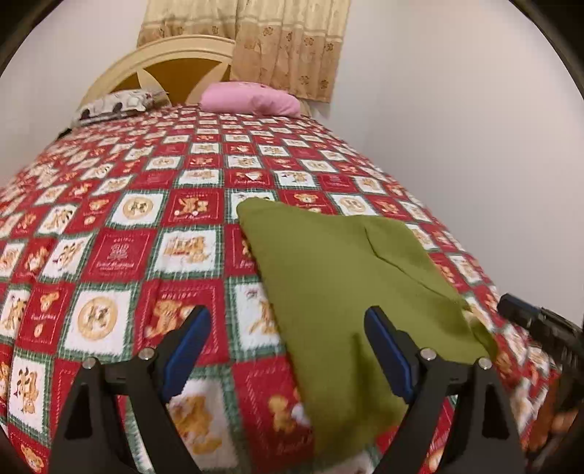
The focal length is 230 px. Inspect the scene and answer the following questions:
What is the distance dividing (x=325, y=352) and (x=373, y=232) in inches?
7.02

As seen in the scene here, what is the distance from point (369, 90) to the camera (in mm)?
1500

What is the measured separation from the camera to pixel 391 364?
75mm

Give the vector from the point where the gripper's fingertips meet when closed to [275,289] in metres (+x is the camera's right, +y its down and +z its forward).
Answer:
(-0.009, 0.004, 0.076)

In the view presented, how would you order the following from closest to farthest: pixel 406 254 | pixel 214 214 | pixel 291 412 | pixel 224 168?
pixel 291 412 < pixel 406 254 < pixel 214 214 < pixel 224 168

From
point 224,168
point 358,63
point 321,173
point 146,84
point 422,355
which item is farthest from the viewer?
point 358,63

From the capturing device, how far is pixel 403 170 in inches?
58.35

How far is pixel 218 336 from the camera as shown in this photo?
0.176 meters

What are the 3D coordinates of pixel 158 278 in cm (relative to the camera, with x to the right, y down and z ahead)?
(-13.4, 3.2, 20.8)

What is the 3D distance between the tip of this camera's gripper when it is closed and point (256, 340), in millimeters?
71

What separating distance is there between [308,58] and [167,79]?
102.7 centimetres

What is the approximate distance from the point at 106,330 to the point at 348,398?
214mm

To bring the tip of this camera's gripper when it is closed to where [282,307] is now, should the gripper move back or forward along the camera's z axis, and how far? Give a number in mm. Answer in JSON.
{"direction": "forward", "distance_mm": 62}

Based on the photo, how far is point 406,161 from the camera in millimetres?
1431

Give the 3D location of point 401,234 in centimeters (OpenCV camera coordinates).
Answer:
(15.6, -1.9, 27.1)

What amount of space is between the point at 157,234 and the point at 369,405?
0.292 m

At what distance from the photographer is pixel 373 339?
0.100 metres

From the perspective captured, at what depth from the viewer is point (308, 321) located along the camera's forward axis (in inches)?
6.87

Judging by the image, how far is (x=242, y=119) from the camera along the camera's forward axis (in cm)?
89.5

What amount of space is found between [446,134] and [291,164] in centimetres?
129.9

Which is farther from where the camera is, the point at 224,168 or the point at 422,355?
the point at 224,168

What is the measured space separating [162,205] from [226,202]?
0.334ft

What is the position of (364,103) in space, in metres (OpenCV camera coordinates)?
(0.705, -1.290, 1.584)

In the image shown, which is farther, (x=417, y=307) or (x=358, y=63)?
(x=358, y=63)

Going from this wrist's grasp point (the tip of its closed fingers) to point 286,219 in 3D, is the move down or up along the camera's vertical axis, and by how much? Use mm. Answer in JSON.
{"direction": "up", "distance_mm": 69}

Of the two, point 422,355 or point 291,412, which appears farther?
point 291,412

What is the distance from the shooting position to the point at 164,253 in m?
0.236
